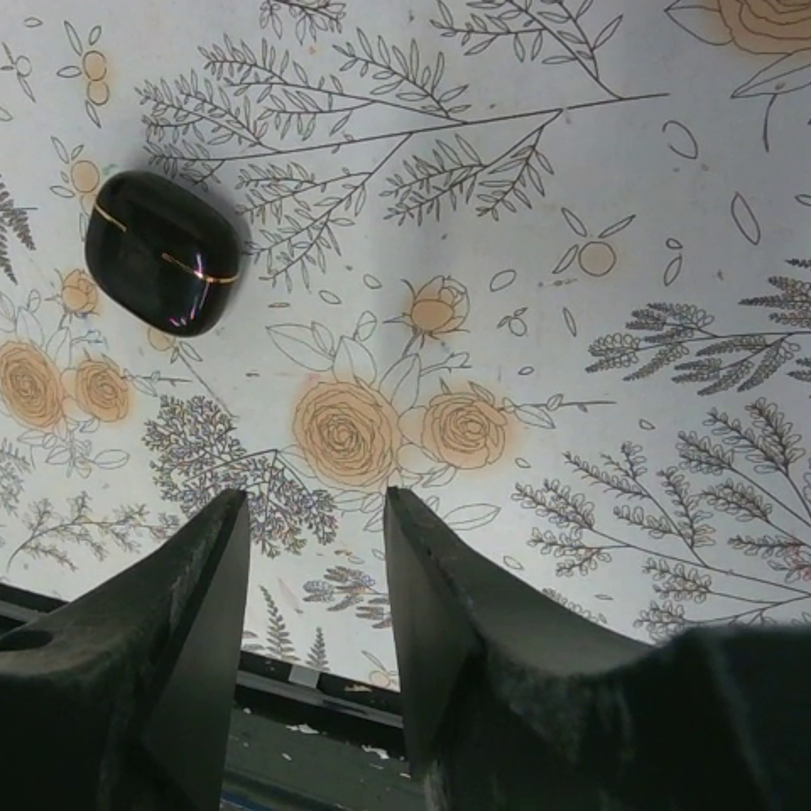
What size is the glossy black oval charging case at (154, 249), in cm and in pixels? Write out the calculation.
Actual size ≈ 5.0 cm
Endpoints: (94, 214), (231, 294)
Apparent size = √((231 - 94)² + (294 - 214)²) = 159 px
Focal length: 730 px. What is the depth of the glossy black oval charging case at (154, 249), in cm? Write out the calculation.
Distance = focal length × actual size / apparent size = 730 × 5.0 / 159 = 23.0 cm
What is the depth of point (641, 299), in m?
0.192
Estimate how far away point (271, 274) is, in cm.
23.8
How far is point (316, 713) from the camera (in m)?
0.311
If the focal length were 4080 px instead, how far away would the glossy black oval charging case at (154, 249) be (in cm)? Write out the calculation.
Distance = focal length × actual size / apparent size = 4080 × 5.0 / 159 = 128.3 cm
